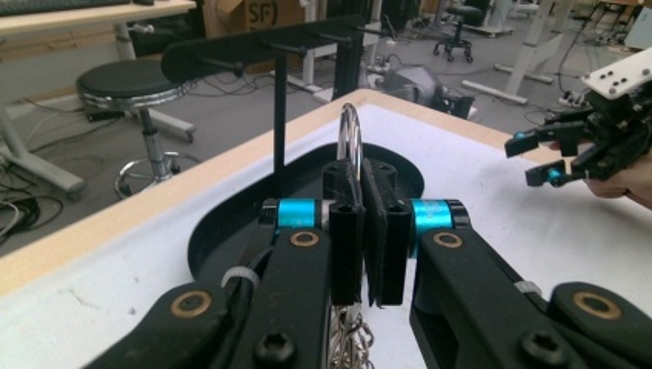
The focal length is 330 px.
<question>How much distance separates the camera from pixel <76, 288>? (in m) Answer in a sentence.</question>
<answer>Measured from the camera, pixel <76, 288> is 0.287 meters away.</answer>
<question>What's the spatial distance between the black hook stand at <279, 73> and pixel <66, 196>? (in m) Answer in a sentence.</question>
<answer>The estimated distance from pixel <66, 196> to the black hook stand at <279, 73> is 1.387 meters.</answer>
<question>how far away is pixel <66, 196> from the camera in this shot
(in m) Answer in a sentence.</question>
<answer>Measured from the camera, pixel <66, 196> is 1.290 meters away.</answer>
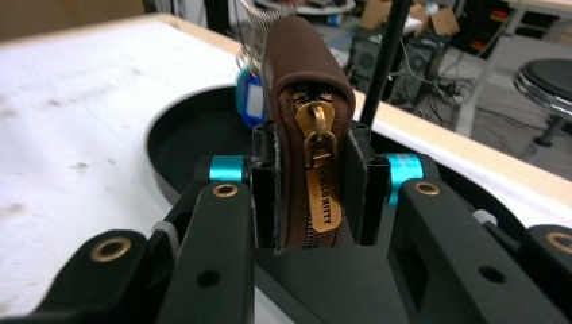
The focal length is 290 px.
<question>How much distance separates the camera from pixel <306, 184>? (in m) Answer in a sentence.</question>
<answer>Measured from the camera, pixel <306, 184> is 0.102 meters away.</answer>
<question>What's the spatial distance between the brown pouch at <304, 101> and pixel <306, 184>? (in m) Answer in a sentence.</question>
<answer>The estimated distance from pixel <306, 184> to the brown pouch at <304, 101> is 0.028 meters.</answer>
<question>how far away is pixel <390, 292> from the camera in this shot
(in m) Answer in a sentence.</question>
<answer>Measured from the camera, pixel <390, 292> is 0.176 meters away.</answer>
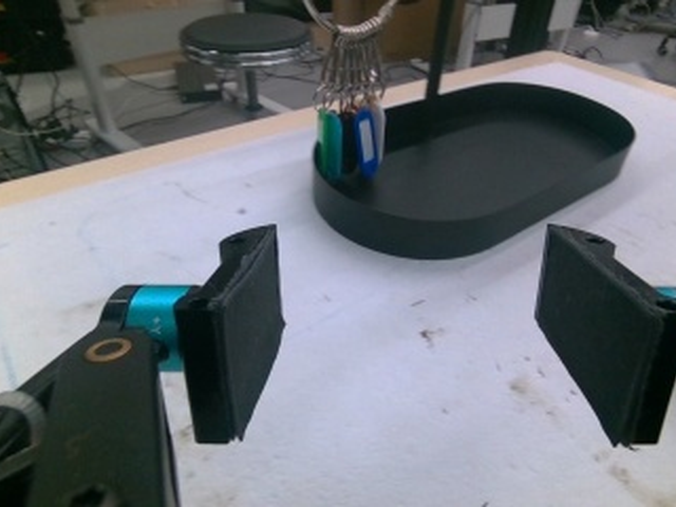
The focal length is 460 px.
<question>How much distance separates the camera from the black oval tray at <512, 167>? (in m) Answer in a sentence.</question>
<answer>Measured from the camera, the black oval tray at <512, 167> is 0.373 meters away.</answer>
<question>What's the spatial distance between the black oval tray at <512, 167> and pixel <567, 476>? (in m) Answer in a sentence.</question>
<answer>The estimated distance from pixel <567, 476> to the black oval tray at <512, 167> is 0.258 meters.</answer>
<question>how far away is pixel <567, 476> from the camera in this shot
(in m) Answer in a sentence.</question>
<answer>Measured from the camera, pixel <567, 476> is 0.178 meters away.</answer>
